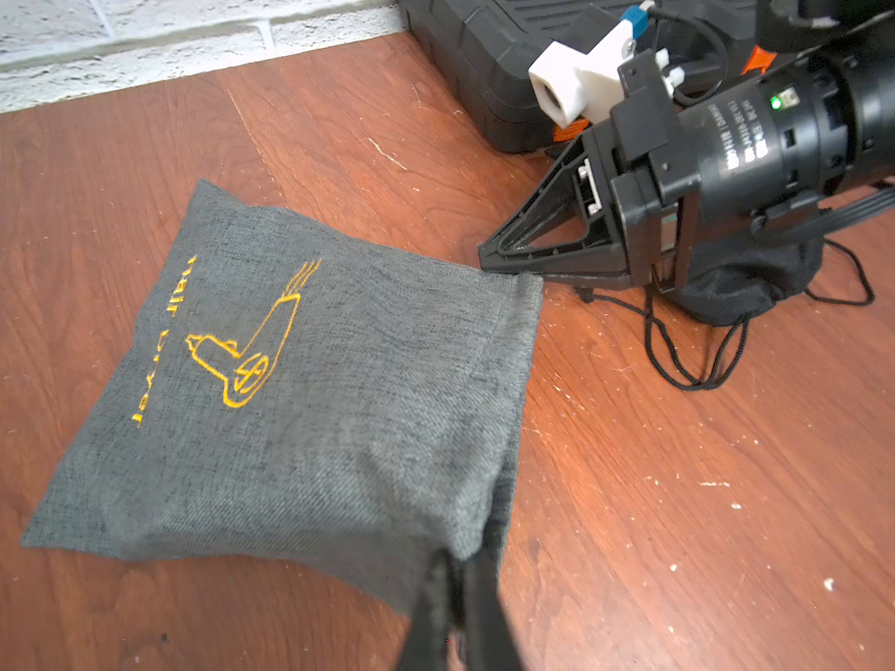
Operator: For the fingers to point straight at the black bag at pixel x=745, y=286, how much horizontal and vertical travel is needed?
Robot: Right: 199 mm, up: 5 mm.
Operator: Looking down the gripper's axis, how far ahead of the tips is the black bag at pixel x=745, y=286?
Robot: 189 mm.
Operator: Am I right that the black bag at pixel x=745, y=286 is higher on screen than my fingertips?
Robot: Yes.
